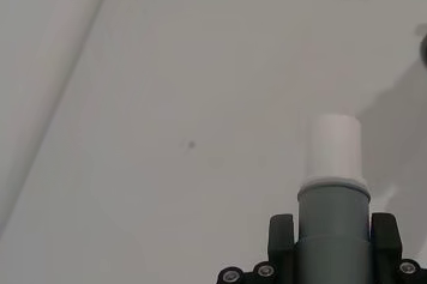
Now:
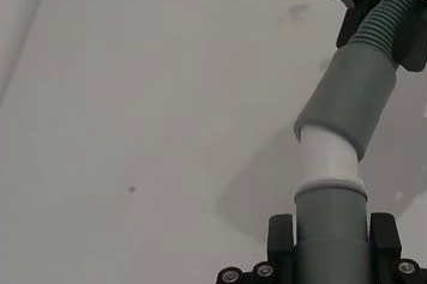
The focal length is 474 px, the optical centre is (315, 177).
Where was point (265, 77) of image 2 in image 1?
[364, 30]
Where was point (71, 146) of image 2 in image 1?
[176, 77]
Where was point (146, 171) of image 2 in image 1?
[244, 106]
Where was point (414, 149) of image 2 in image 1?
out of view
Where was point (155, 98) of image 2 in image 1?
[256, 41]
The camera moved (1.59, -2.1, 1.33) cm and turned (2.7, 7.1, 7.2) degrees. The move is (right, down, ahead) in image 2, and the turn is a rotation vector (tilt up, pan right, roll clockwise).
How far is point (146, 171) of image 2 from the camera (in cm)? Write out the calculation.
Same point in image 1: (244, 106)
Lens distortion: small
With the camera's turn undone = (244, 106) rotated by (-2.7, -7.1, -7.2) degrees = (176, 140)
Parallax in y = 140 − 171 = -31 px
Pixels from centre = 140 − 177 = -37 px
Depth = (focal length × move down − pixels from centre × move ahead) / parallax = (474 × (-2.1) − (-37) × 1.33) / (-31) = (-995.4 − (-49.21)) / (-31) = -946.19 / (-31) = 30.5 cm
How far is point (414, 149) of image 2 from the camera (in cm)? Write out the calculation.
Same point in image 1: out of view, so can't triangulate
Depth by eye ≈ 27.7 cm
